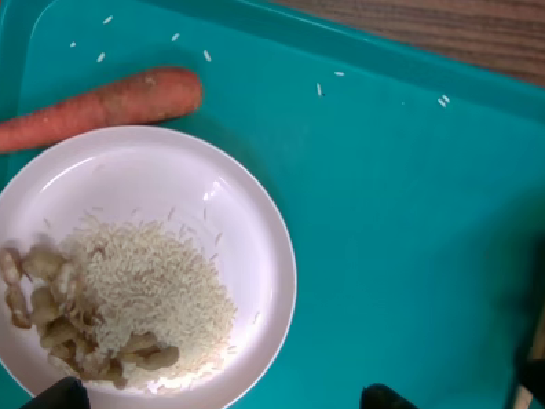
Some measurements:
If the camera turned away from the carrot at (158,95) by mistake, from which edge of the view would the carrot at (158,95) leave, right or left?
Left.
A person stands in front of the camera, facing it. Which of their hands, right or left, is nearer to the white bowl at (121,168)?
Right.
